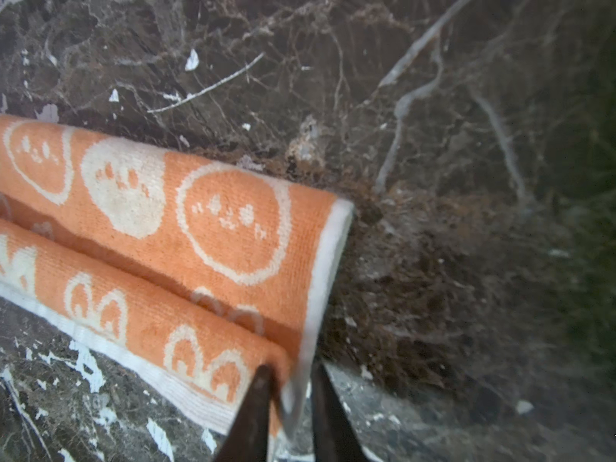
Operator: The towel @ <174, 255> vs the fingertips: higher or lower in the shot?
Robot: Higher.
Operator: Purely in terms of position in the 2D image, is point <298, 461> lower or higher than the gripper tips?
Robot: Lower.
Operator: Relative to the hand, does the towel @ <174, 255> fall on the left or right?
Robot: Left.
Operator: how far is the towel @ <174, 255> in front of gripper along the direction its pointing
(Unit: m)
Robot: 0.035m.
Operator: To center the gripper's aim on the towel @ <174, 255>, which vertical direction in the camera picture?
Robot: Up.
